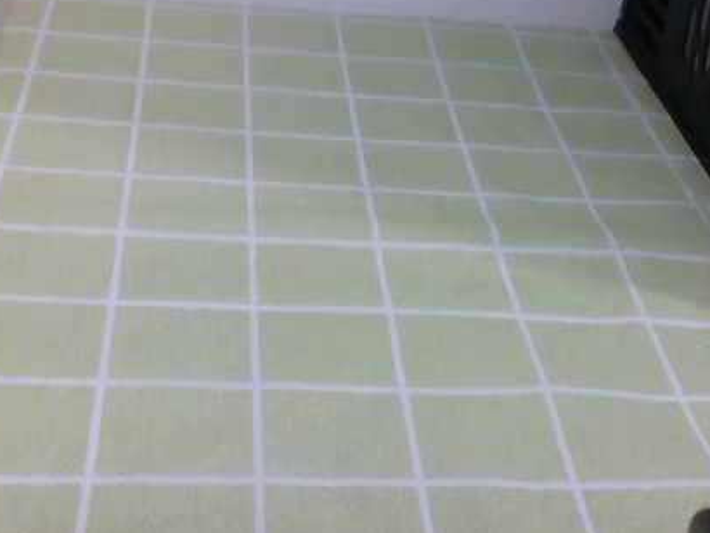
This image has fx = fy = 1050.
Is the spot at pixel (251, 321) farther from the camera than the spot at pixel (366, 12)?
No.
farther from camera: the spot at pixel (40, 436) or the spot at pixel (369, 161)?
The spot at pixel (369, 161).
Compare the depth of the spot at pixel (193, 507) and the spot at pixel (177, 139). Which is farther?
The spot at pixel (177, 139).
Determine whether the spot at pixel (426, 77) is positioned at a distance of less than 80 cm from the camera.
Yes.
